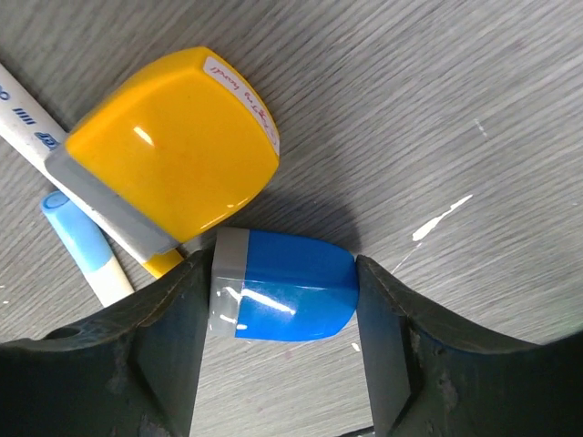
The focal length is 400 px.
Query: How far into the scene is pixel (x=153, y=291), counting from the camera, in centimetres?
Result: About 10.2 centimetres.
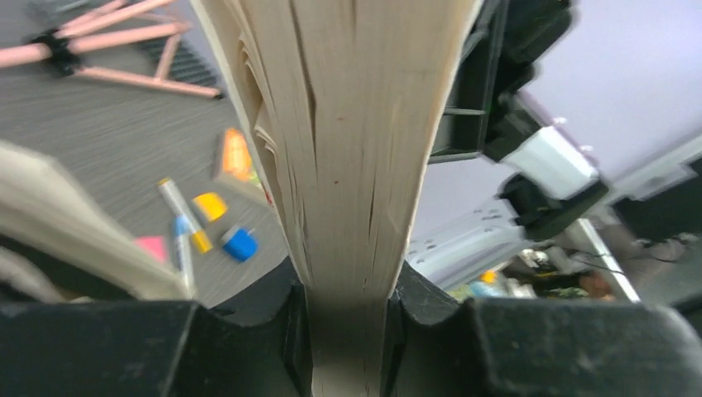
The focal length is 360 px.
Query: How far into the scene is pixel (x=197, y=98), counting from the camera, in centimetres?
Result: About 70.7 centimetres.
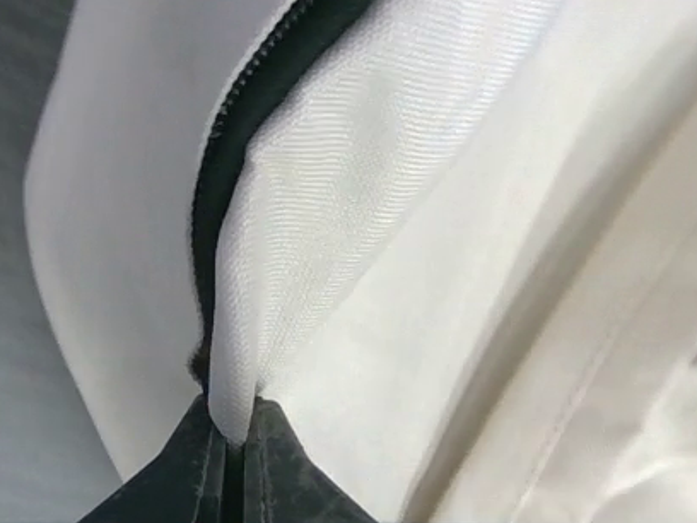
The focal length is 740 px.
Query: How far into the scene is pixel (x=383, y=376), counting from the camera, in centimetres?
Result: About 25.5 centimetres.
